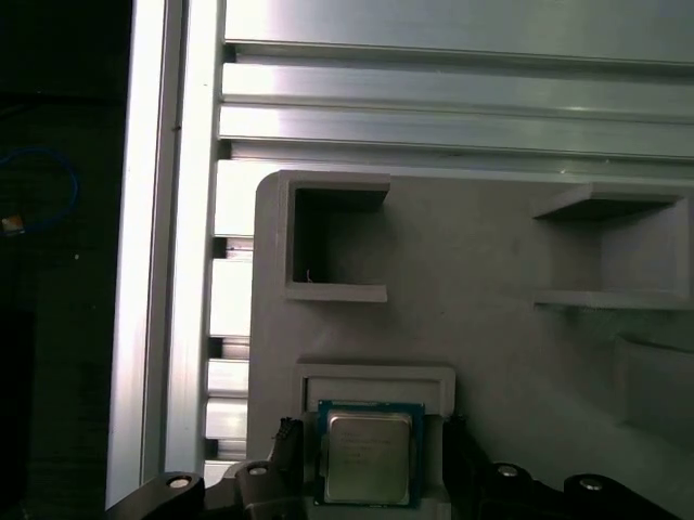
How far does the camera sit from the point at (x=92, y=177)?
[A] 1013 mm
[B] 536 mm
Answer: A
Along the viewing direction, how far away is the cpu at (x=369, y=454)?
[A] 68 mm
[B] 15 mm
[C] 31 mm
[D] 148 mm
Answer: D
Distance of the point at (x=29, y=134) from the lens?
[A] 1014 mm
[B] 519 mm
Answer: A
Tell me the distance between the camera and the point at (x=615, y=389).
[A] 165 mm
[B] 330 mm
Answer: A
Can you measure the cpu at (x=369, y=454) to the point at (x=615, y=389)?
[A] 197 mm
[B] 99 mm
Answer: B
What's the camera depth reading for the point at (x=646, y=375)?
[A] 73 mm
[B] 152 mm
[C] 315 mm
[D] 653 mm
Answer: B
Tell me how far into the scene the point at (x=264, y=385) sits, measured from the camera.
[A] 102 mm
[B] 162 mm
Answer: B
